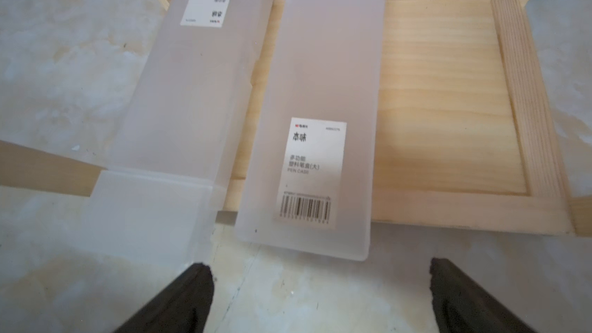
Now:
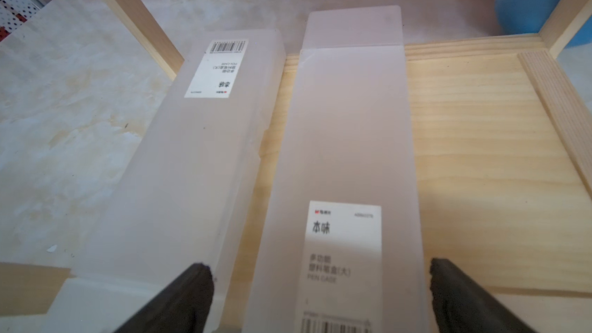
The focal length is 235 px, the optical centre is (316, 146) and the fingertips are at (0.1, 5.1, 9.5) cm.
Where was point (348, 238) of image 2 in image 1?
[319, 145]
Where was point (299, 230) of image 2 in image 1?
[282, 138]
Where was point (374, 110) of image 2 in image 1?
[350, 46]
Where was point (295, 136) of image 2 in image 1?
[281, 66]
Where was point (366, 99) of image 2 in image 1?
[344, 36]
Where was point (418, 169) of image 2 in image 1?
[387, 99]
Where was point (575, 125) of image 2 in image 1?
[520, 68]
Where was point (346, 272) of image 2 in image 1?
[316, 167]
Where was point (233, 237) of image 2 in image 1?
[231, 145]
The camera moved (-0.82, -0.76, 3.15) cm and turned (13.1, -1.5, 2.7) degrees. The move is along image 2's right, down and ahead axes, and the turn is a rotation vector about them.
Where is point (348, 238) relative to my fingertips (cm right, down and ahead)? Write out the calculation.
Match in image 1: (319, 145)
Lens distortion: small, but non-square pixels can throw off triangulation
Estimated depth ≈ 10.5 cm
Right of the camera ≈ 1.4 cm
Down from the camera ≈ 3.8 cm
From the fingertips = (right, down, depth) - fingertips = (1.4, 3.8, 10.5) - (0.1, 5.1, 9.5) = (1.3, -1.3, 1.0) cm
Would closing now pinch that exact spot? maybe
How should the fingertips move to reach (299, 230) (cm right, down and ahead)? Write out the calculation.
Match in image 1: (282, 138)
Lens distortion: small, but non-square pixels can throw off triangulation
Estimated depth ≈ 11.1 cm
Right of the camera ≈ -0.8 cm
Down from the camera ≈ 3.7 cm
From the fingertips = (right, down, depth) - fingertips = (-0.8, 3.7, 11.1) - (0.1, 5.1, 9.5) = (-0.9, -1.4, 1.6) cm
Would closing now pinch that exact spot? no
